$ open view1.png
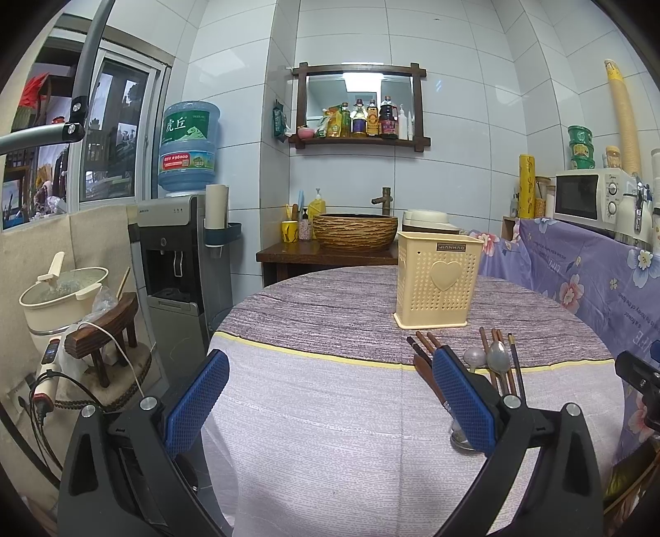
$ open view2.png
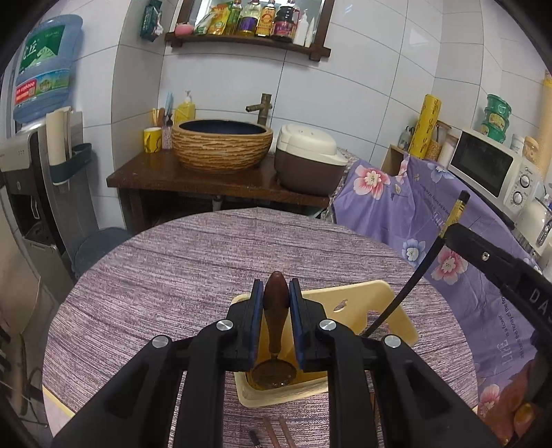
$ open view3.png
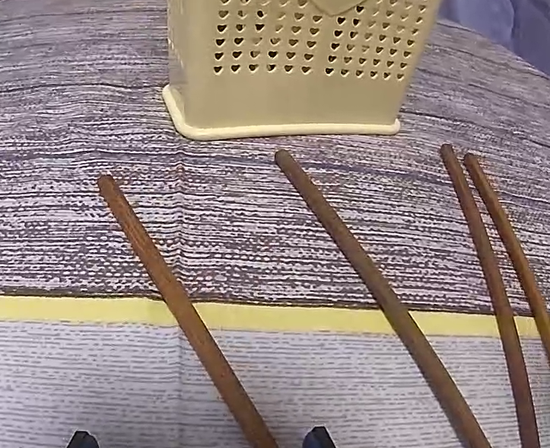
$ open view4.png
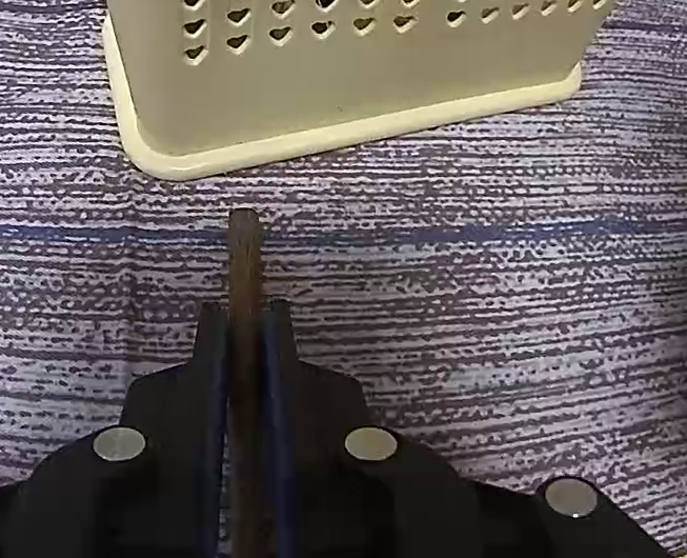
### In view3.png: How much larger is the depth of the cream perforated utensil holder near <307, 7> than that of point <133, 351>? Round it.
Around 6 cm.

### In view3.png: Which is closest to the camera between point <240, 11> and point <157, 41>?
Point <240, 11>.

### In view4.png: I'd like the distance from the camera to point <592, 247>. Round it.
Around 16 cm.

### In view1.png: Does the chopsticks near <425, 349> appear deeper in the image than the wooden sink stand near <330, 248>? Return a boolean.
False

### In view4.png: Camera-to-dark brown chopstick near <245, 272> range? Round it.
Around 14 cm.

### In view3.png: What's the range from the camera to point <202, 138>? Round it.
Around 23 cm.

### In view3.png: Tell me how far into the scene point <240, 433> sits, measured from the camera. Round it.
Around 12 cm.

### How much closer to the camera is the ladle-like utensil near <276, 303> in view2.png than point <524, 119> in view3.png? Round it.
24 cm.

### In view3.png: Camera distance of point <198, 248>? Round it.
Around 18 cm.

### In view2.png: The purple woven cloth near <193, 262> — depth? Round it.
Around 35 cm.

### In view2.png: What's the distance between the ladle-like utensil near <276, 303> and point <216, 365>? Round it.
Around 6 cm.

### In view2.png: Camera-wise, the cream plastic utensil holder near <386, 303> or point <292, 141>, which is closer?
The cream plastic utensil holder near <386, 303>.

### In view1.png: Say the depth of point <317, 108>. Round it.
Around 126 cm.

